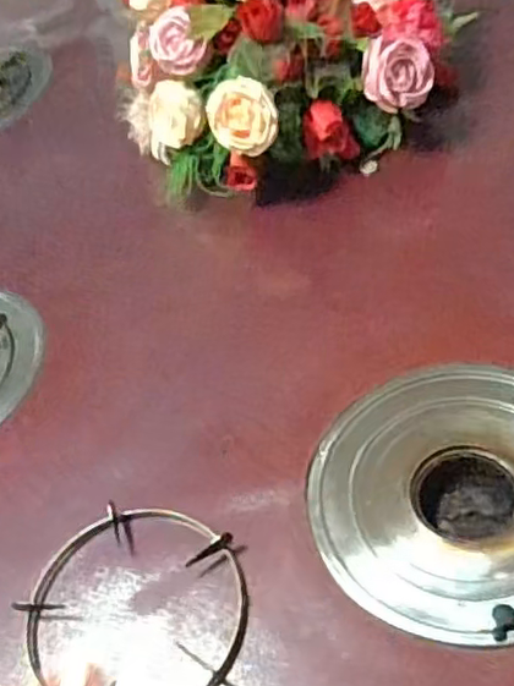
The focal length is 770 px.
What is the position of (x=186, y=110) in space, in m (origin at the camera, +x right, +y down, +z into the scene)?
(-0.081, -0.263, 0.897)

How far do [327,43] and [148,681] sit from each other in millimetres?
664

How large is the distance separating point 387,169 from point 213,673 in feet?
2.132

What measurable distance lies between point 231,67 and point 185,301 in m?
0.264

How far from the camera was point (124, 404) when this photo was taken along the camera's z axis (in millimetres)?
795

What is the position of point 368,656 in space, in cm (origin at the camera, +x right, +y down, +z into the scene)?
(8.6, 24.1, 57.4)

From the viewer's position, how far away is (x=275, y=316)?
2.654 ft

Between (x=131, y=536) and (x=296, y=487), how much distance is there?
0.155 metres

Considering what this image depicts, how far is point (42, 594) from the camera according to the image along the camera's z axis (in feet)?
2.150

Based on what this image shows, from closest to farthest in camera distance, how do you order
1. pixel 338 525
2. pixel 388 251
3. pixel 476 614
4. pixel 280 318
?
pixel 476 614
pixel 338 525
pixel 280 318
pixel 388 251

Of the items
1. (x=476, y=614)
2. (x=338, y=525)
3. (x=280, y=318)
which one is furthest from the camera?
(x=280, y=318)

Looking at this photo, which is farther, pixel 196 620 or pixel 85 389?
pixel 85 389

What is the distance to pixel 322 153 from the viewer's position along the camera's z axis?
0.908 meters

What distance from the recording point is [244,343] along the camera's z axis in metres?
0.794

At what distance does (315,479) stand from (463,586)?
15.4cm

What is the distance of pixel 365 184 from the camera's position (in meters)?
0.974

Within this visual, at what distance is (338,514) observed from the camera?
2.148 ft

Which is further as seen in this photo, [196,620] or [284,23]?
[284,23]

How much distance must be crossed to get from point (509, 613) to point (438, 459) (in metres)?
0.152

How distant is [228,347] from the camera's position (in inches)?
31.40

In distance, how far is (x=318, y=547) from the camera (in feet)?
2.090

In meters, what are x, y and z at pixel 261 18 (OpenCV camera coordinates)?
(0.004, -0.334, 0.825)
